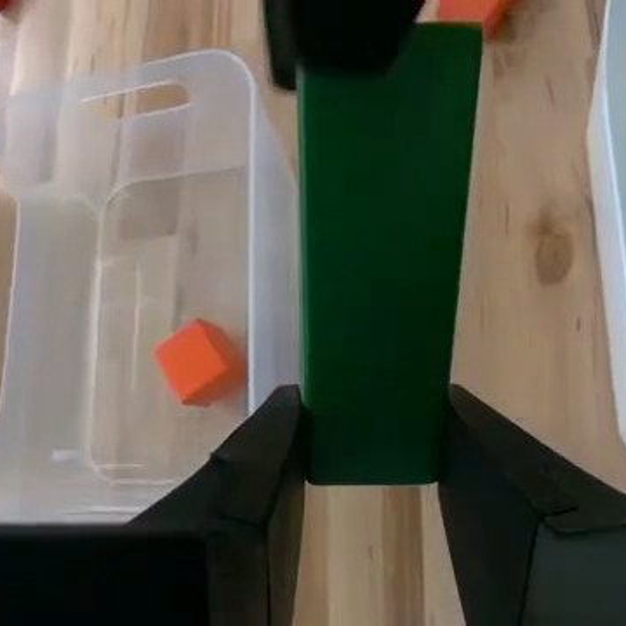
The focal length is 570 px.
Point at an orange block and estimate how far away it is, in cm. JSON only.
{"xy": [200, 359], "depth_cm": 26.3}
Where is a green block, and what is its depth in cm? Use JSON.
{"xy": [386, 124], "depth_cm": 7.8}
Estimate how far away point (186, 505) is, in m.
0.063
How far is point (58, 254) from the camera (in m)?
0.337
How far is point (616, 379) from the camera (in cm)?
24.1
